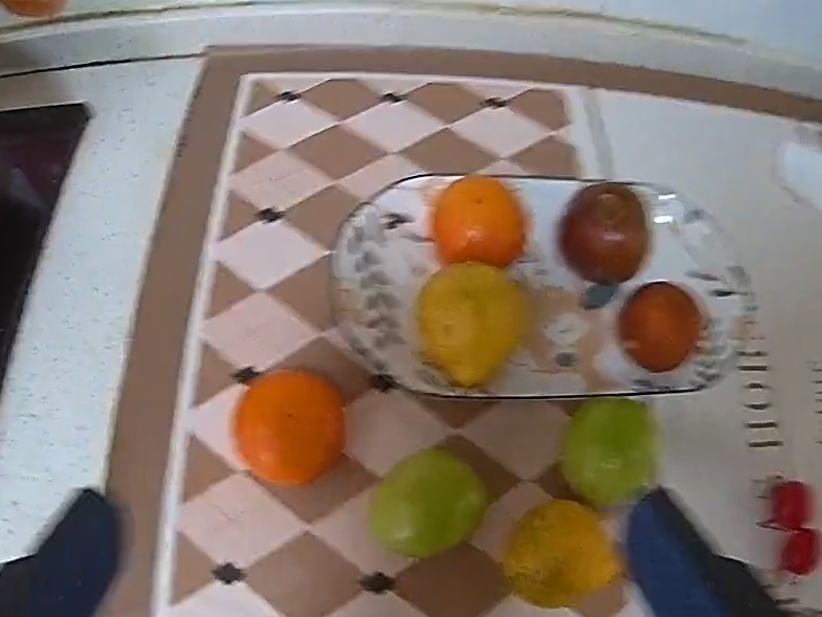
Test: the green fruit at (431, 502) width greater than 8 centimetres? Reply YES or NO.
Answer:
NO
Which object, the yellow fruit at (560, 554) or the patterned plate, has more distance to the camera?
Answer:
patterned plate
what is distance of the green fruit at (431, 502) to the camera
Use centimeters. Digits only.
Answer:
30.7
